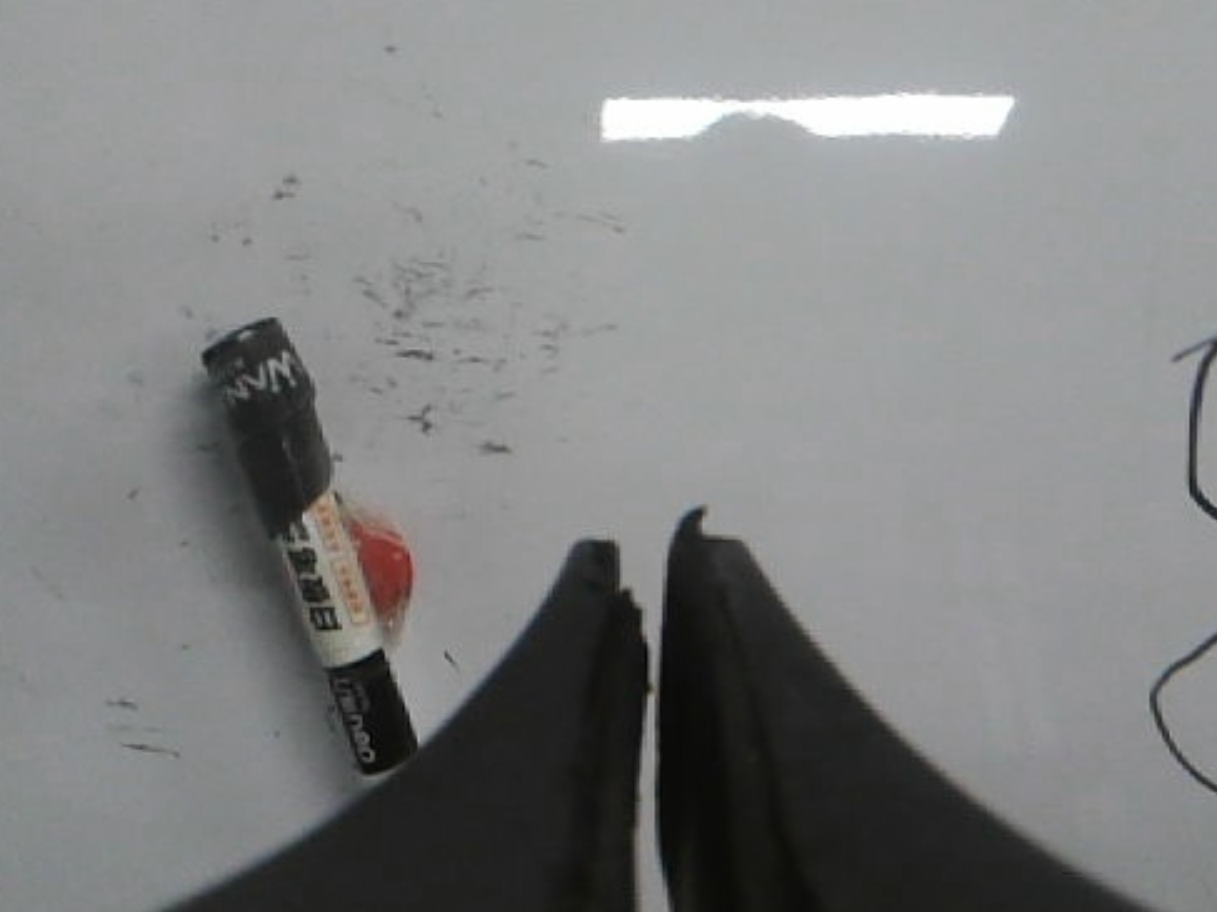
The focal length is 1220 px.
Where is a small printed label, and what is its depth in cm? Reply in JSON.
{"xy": [321, 553], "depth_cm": 27.9}
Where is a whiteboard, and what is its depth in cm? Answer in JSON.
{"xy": [221, 66], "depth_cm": 28.6}
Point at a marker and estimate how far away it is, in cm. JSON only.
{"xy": [253, 366], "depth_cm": 27.1}
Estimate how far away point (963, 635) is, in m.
0.33
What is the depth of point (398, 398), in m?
0.30
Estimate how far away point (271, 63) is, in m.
0.29
